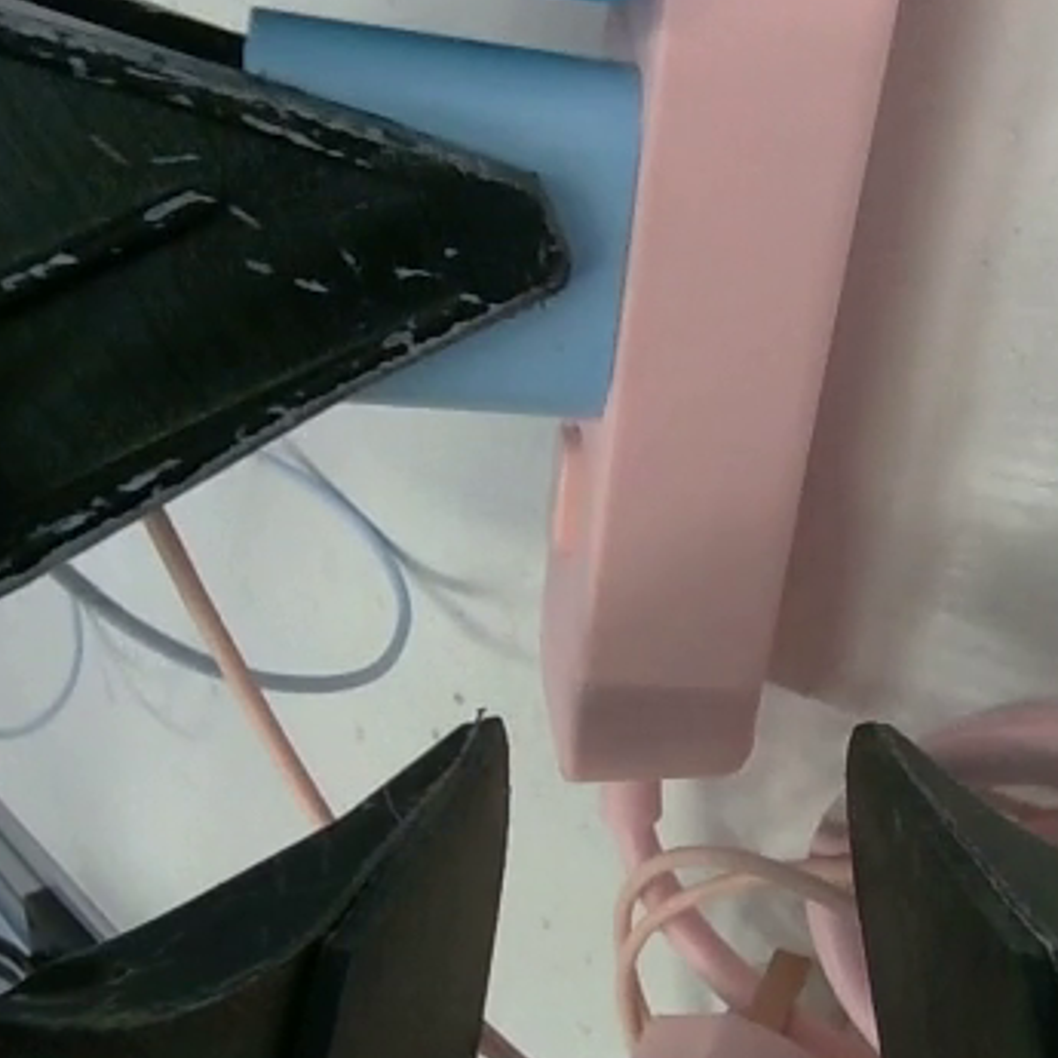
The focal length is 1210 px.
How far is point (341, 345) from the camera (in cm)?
12.7
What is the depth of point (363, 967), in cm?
8.6
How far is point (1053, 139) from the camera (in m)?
0.145
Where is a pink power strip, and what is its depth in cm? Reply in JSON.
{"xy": [768, 13], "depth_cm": 12.3}
